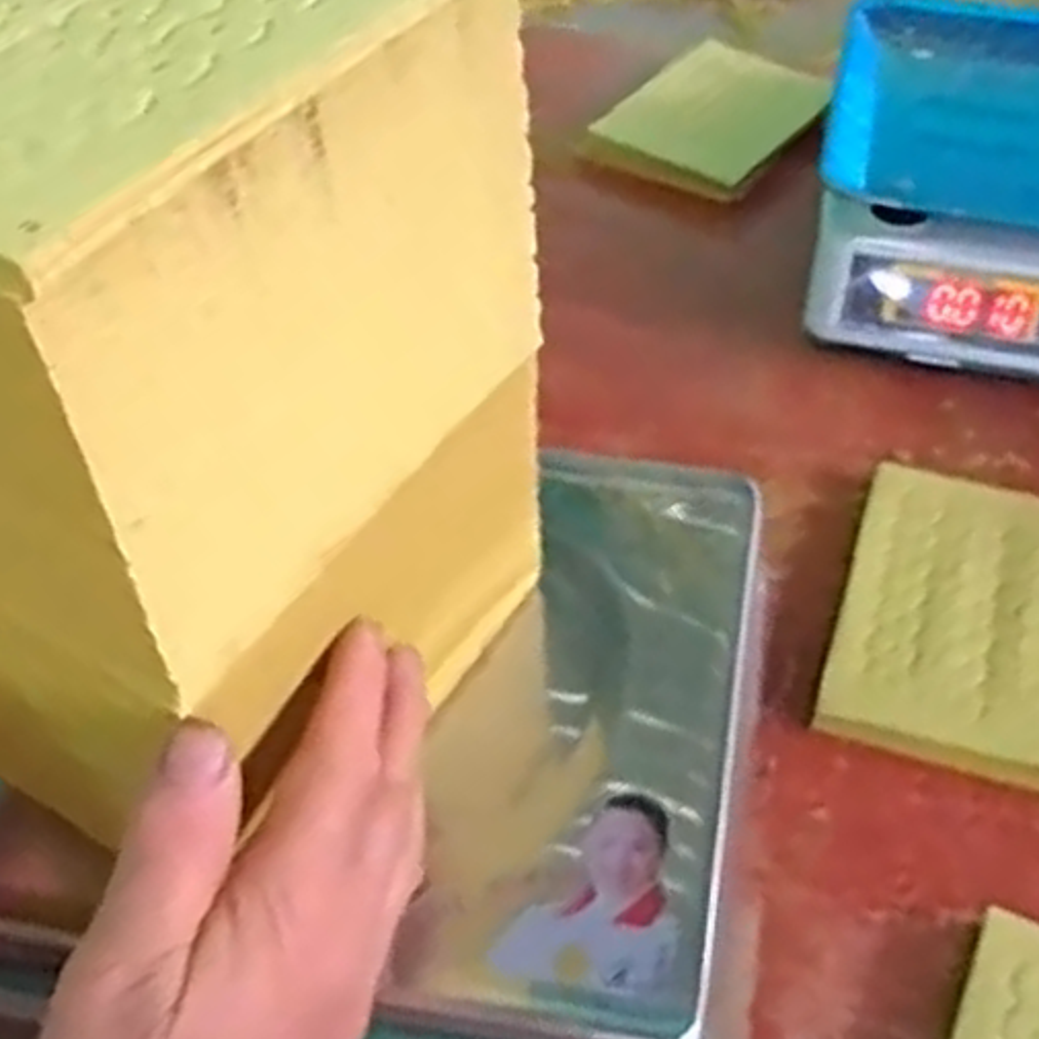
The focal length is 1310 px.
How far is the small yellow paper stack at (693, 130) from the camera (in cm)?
89.3
